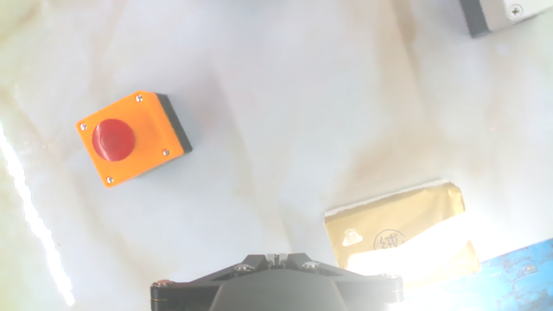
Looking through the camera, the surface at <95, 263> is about 478 millimeters away.
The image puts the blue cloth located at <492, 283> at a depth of 433 millimeters.
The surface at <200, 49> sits 436 millimeters from the camera.
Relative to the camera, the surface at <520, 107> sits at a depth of 414 millimeters.
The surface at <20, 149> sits 469 millimeters from the camera.
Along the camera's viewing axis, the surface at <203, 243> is 462 millimeters out.
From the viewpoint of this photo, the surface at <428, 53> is 416 millimeters away.
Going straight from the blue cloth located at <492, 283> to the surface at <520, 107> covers 194 millimeters.
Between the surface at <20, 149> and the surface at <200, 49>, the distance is 251 millimeters.
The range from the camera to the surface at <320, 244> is 449 millimeters.
